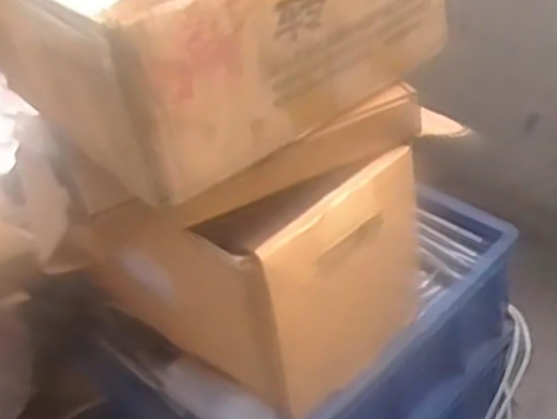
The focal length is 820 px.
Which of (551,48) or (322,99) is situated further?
(551,48)

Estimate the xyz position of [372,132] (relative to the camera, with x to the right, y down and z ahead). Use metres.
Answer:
(0.076, -0.062, 0.658)

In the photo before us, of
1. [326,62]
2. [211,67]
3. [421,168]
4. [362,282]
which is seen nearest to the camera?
[211,67]

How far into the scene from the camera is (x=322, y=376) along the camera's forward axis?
2.352 feet

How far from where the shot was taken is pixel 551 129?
3.860ft

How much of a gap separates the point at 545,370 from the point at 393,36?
1.927ft

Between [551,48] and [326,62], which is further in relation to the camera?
[551,48]

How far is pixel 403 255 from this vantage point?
0.73 m

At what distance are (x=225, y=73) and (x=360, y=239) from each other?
0.20m

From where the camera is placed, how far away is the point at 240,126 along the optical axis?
23.01 inches

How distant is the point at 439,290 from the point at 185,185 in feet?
1.10

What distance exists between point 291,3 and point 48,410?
0.59 metres

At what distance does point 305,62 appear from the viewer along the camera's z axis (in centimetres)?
58.9

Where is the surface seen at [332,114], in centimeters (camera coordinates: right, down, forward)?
(4.2, -7.3, 63.0)

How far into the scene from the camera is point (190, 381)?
752 mm

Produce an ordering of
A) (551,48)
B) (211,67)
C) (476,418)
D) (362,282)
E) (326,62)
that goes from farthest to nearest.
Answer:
(551,48), (476,418), (362,282), (326,62), (211,67)

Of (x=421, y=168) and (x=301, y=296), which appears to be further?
(x=421, y=168)

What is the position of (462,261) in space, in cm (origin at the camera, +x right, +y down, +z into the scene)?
(18.6, 5.2, 82.0)

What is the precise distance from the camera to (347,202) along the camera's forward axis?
639 mm

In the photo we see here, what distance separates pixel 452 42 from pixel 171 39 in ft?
2.51

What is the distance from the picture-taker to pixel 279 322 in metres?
0.63

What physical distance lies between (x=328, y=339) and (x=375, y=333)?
2.74 inches

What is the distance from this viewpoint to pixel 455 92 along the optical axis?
1229mm
